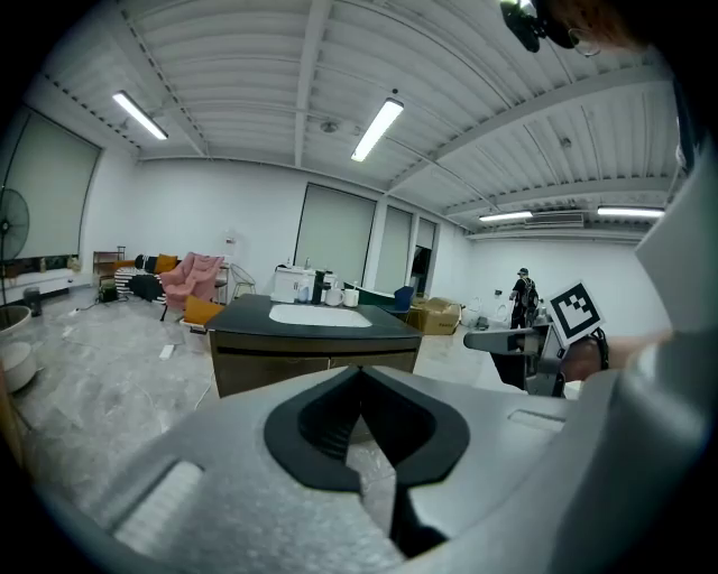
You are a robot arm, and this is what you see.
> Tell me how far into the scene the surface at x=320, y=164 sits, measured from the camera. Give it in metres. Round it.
Approx. 2.86 m
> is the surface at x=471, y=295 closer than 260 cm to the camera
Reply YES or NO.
NO
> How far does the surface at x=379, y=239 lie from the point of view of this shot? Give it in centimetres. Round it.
Approx. 376 cm
